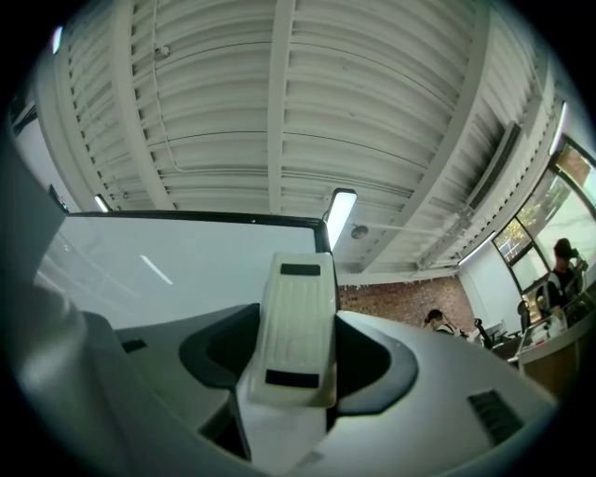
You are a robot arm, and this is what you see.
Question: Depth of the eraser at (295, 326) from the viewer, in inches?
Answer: 3.4 inches from the camera.

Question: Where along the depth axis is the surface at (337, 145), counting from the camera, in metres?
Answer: 1.148 metres, roughly.

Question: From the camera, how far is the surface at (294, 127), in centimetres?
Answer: It's roughly 103.3 centimetres from the lens.

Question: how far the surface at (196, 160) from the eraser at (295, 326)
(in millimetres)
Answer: ~1749 millimetres

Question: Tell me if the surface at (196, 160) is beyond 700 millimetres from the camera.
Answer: Yes.

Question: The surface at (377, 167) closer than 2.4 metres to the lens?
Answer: Yes.

